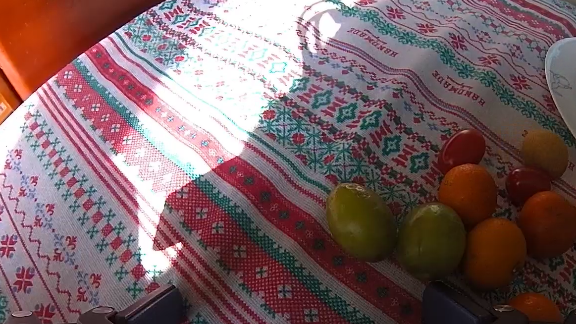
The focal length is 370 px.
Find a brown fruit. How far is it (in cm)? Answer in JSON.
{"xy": [549, 219], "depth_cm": 14.5}
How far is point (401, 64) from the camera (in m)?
0.224
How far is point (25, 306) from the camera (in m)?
0.148
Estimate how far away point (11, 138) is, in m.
0.199
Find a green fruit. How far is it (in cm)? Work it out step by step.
Location: (361, 224)
Edges: (332, 190), (389, 255)
Size in pixels = √((389 - 332)² + (255 - 190)²) = 86 px
Real size ≈ 3.6 cm
Depth = focal length · real size / size in pixels = 370 · 3.6 / 86 = 15.5 cm
